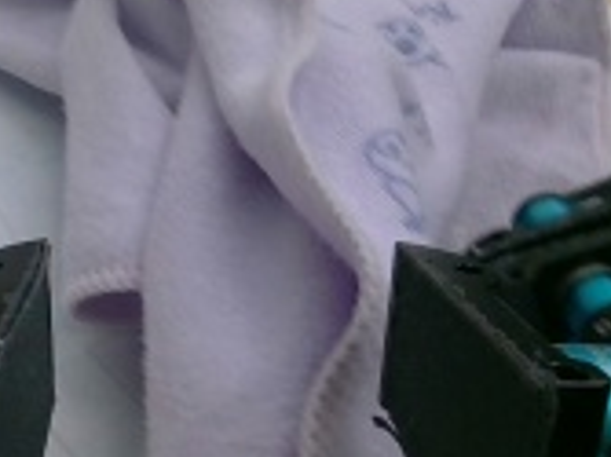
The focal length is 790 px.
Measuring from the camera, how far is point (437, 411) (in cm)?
9.1

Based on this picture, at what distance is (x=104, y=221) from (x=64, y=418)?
4.1 cm

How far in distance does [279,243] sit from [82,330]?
5.5cm

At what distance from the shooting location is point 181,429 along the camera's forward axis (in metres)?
0.110

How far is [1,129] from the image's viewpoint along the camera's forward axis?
8.48 inches

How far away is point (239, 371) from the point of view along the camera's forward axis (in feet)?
0.391

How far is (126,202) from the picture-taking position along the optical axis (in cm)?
16.2

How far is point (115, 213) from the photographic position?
0.160 m

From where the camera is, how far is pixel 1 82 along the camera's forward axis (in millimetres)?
232

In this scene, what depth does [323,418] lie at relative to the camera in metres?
0.110

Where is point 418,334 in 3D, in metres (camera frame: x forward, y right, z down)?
(0.097, 0.013, 0.012)

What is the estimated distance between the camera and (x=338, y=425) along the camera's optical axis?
0.112 m

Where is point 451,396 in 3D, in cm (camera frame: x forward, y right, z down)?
(8.8, 1.5, 1.8)

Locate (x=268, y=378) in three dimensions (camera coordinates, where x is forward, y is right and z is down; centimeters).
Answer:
(12.0, -0.6, 2.3)
